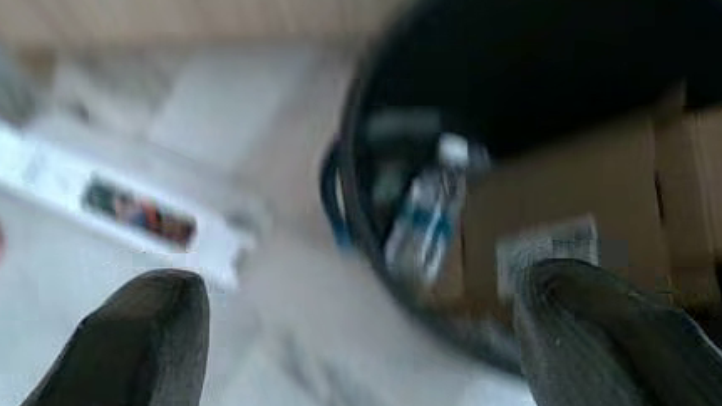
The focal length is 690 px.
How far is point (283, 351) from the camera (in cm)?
67.9
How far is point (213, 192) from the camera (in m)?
0.736
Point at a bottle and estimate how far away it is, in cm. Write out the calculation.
Location: (428, 218)
Edge pixels: (406, 197), (458, 220)
Size in the image = √((458 − 406)² + (220 − 197)²) = 57 px
True size ≈ 5.3 cm
Depth = focal length × true size / size in the image = 690 × 5.3 / 57 = 64.2 cm
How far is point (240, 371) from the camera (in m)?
0.678
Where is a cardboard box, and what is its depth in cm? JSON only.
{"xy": [650, 197], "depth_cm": 49.8}
